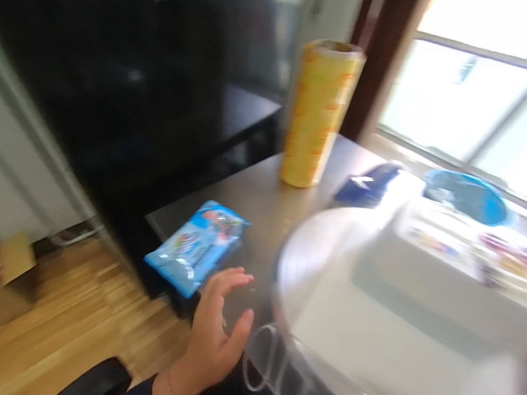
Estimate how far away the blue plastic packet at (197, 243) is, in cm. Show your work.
Edges: (230, 209), (165, 279)
Physical span: about 18.6 cm
Span in the image = sqrt((230 - 165)^2 + (279 - 209)^2) = 96 px
Focal length: about 240 px
Distance from the camera = focal length * physical span / span in the image = 240 * 18.6 / 96 = 46.5 cm
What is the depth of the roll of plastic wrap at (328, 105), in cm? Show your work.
Edges: (336, 41), (306, 188)
Physical span: about 34.3 cm
Span in the image = sqrt((336 - 306)^2 + (188 - 41)^2) = 150 px
Distance from the camera = focal length * physical span / span in the image = 240 * 34.3 / 150 = 54.9 cm
